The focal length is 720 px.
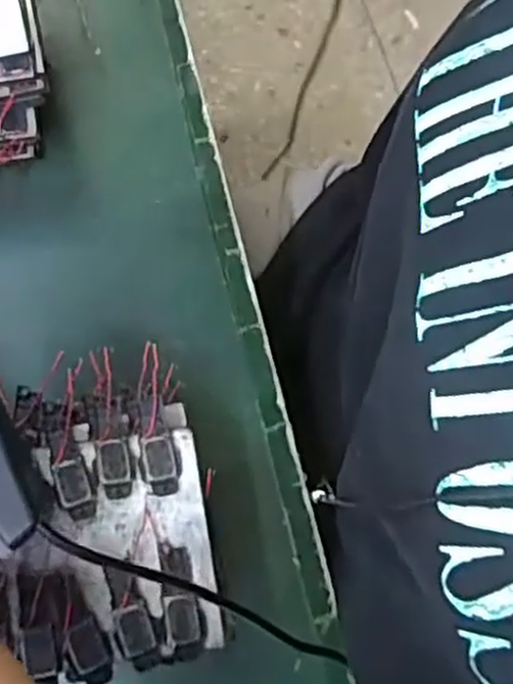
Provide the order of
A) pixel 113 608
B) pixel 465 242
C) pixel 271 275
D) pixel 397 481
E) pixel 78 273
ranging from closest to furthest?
1. pixel 465 242
2. pixel 397 481
3. pixel 113 608
4. pixel 78 273
5. pixel 271 275

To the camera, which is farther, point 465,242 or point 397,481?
point 397,481

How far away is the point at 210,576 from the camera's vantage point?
30.5 cm

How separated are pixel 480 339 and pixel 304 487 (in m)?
0.170

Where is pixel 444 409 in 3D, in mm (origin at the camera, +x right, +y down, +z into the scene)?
(53, 17, 240)

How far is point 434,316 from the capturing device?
23.9 centimetres

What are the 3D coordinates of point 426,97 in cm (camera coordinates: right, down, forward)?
(5.6, -8.5, 25.0)

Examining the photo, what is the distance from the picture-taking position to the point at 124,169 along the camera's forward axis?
37.1 centimetres

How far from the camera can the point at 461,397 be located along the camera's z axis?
236 mm

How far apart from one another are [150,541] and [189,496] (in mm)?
23

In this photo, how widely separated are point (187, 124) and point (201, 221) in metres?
0.055

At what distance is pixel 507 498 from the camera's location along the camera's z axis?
0.220 m

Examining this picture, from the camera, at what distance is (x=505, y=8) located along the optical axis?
0.233m

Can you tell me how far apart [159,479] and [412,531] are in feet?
0.334

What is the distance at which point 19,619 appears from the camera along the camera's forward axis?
0.286 metres

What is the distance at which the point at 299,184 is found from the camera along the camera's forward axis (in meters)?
0.550

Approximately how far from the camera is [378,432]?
27.1cm

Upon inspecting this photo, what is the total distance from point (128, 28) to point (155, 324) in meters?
0.167

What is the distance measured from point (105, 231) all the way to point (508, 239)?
215 millimetres

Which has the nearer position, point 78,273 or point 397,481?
point 397,481

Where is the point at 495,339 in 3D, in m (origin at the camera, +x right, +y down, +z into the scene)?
(0.063, -0.004, 0.221)

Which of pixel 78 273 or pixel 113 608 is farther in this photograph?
pixel 78 273

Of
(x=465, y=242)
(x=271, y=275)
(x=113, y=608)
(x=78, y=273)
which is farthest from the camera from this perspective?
(x=271, y=275)
